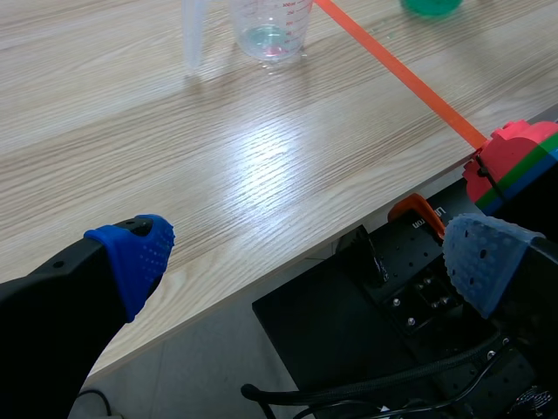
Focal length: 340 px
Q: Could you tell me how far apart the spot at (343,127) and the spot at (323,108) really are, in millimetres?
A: 29 millimetres
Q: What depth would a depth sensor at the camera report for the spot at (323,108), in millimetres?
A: 329 millimetres
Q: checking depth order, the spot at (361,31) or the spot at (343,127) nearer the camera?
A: the spot at (343,127)
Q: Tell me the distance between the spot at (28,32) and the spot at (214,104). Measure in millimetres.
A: 224 millimetres
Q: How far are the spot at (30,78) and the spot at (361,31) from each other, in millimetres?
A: 347 millimetres
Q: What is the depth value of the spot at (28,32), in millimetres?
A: 357 millimetres
